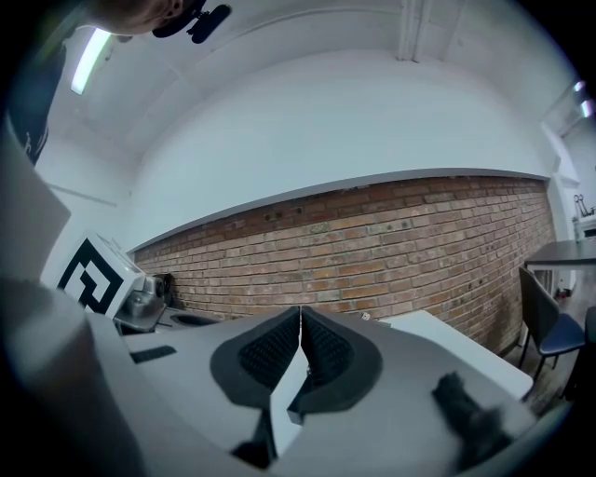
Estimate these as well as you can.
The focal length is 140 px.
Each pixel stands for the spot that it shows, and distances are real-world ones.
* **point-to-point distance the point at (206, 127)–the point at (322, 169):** 126.7cm
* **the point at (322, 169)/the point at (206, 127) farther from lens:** The point at (206, 127)
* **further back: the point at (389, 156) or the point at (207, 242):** The point at (207, 242)
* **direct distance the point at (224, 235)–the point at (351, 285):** 83.5cm
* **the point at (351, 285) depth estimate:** 65.4cm
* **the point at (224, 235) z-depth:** 88.4cm
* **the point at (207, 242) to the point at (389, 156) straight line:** 123.9cm
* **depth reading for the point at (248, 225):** 84.4cm
